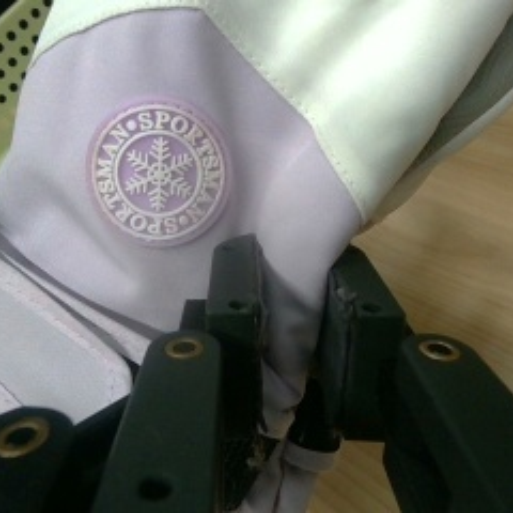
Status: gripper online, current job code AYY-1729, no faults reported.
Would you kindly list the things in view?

Lavender and white fabric item with a badge, black gripper jaws, wood-look surface, green perforated item

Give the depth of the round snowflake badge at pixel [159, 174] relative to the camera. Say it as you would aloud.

Nine centimetres

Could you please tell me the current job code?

The current job code is AYY-1729.

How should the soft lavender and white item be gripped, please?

Grip it gently by a fold of fabric, avoiding scraping the raised emblem.

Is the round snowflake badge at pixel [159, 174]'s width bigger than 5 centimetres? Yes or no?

No

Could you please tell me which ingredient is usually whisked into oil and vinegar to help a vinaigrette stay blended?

Mustard

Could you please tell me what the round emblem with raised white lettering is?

A snowflake badge

